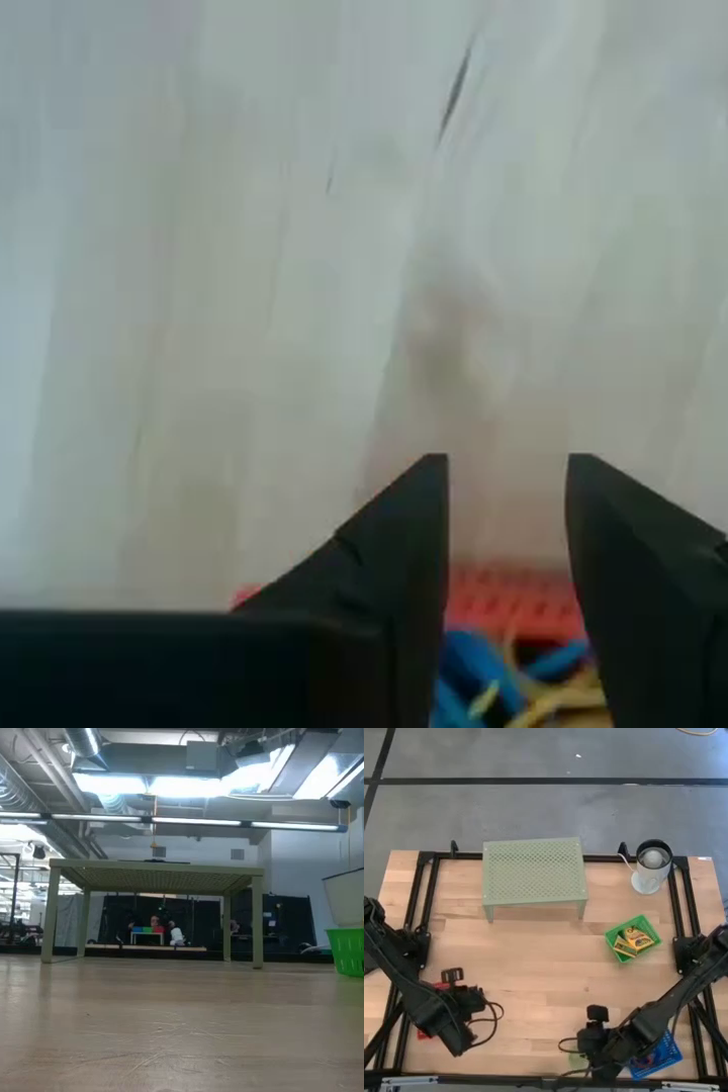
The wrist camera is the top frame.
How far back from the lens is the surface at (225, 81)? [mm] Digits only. 242
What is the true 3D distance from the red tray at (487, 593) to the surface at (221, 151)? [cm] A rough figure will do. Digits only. 18
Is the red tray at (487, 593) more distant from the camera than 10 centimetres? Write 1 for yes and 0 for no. 1
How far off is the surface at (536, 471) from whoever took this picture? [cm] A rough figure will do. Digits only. 22
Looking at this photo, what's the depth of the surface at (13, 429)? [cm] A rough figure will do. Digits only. 29
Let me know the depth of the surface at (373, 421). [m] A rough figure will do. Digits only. 0.24
